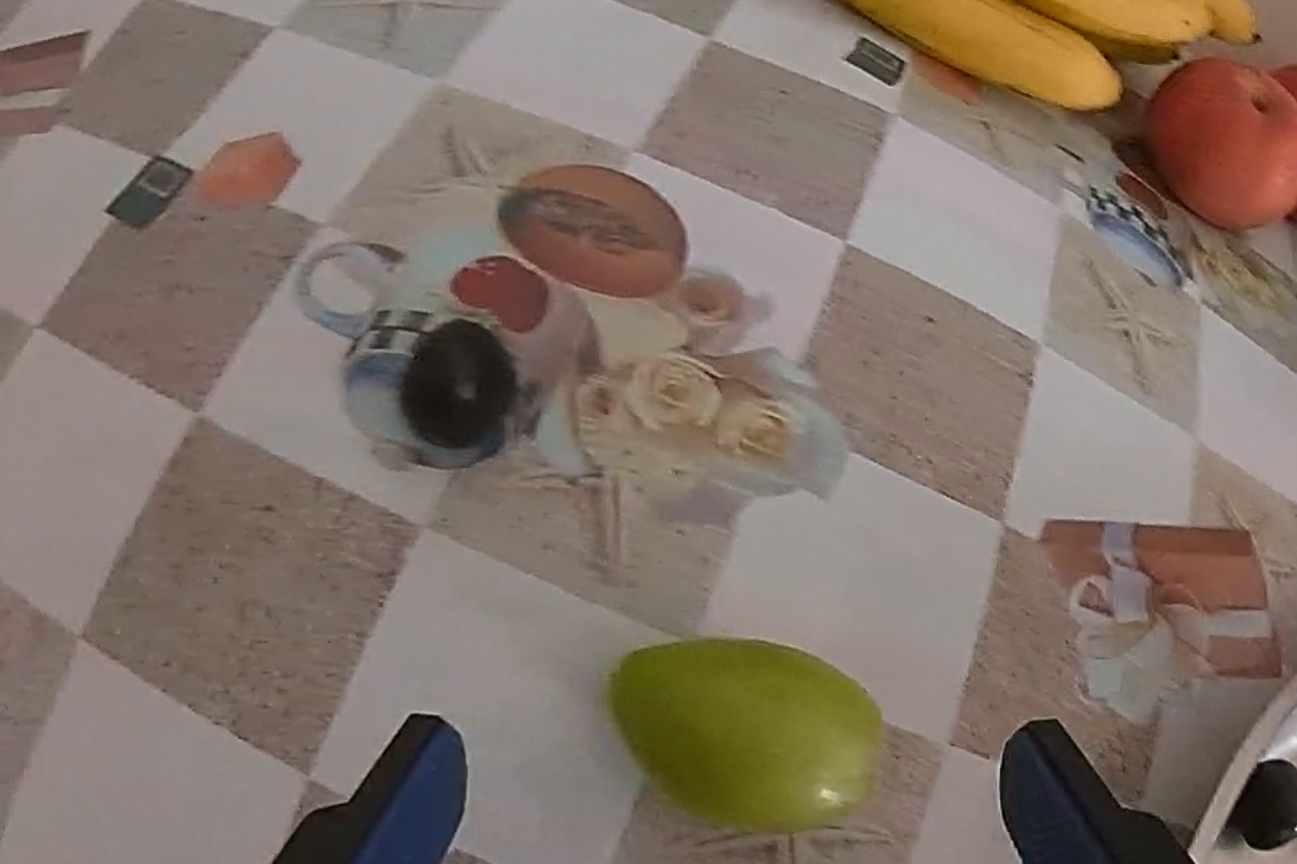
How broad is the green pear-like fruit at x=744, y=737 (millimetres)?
51
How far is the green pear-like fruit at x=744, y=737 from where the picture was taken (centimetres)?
14.4
